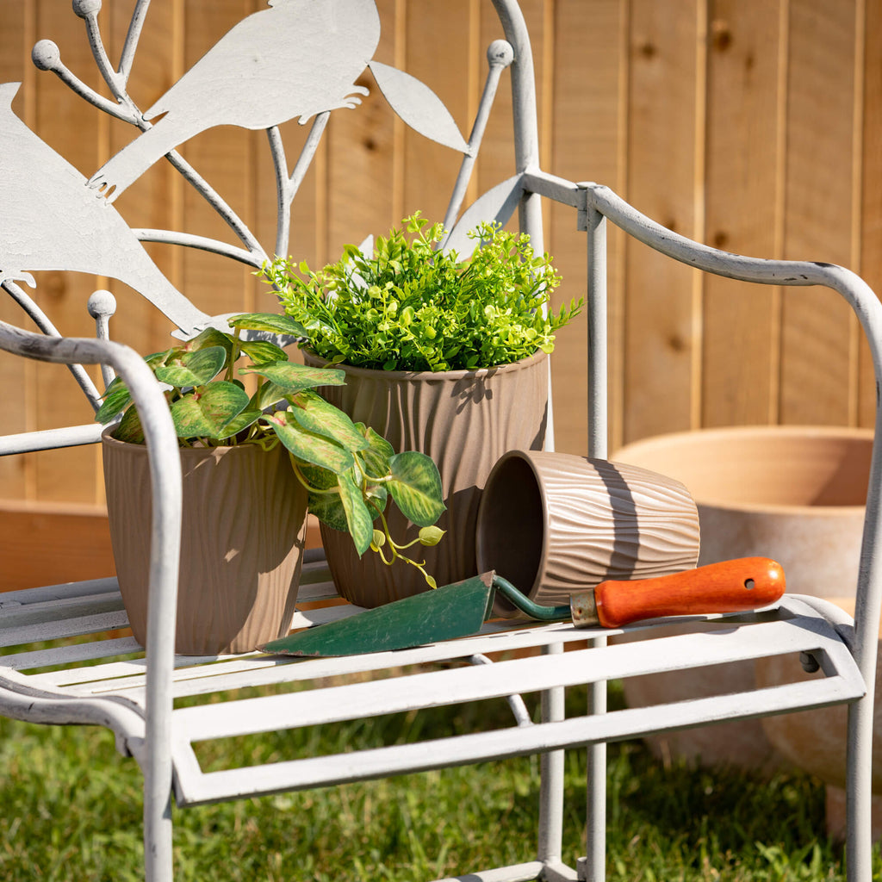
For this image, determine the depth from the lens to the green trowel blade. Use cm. 93.2 cm.
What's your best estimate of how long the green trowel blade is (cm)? 12.8 cm.
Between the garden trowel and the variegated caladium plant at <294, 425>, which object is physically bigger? The garden trowel.
